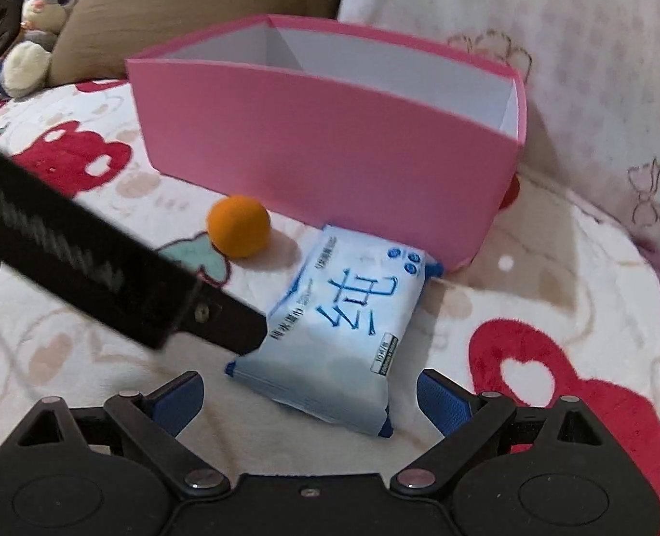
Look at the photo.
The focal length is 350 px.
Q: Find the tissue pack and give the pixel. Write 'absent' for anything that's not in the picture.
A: (340, 326)
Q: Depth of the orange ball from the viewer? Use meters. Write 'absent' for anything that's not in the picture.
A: 0.207m
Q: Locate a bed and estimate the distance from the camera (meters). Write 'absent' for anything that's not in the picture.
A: (530, 288), 0.221m
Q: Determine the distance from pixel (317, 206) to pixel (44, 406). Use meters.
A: 0.196m
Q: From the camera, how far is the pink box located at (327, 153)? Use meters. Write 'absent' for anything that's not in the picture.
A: 0.201m
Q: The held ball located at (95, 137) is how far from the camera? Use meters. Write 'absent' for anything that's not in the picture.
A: absent
